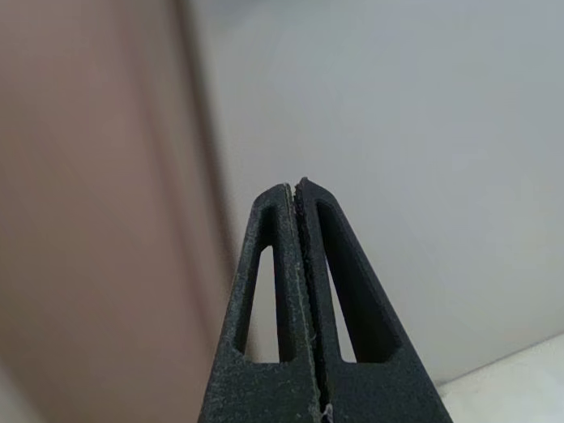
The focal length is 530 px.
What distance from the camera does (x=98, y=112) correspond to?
1.672 feet

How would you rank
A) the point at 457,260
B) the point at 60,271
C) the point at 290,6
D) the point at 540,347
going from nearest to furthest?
the point at 290,6, the point at 60,271, the point at 457,260, the point at 540,347

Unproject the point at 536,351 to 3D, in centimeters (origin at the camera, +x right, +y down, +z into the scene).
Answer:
(49.0, 27.2, 106.3)

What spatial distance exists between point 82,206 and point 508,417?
2.773ft

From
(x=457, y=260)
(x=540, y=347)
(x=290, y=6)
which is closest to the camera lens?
(x=290, y=6)

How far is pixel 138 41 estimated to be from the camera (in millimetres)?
469

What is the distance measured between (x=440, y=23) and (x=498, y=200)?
0.985 ft

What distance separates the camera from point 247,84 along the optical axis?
19.44 inches

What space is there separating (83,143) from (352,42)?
279 mm

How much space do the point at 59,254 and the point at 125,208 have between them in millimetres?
94

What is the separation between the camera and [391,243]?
2.329ft

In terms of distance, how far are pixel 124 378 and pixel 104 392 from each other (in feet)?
0.122

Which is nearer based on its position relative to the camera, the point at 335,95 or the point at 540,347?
the point at 335,95

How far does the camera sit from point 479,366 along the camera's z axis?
41.37 inches

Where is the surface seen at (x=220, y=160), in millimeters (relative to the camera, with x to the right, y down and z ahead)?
(-65, -53, 542)

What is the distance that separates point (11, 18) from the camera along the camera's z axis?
1.420ft

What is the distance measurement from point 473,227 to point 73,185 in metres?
0.527

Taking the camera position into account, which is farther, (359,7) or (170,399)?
(170,399)

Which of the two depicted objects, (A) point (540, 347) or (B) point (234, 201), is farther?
(A) point (540, 347)

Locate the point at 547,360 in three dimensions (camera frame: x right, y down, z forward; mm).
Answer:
(507, 286, 1054)

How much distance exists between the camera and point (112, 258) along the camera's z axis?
620 mm

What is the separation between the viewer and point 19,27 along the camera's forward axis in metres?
0.439

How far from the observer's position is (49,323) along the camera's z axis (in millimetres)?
645
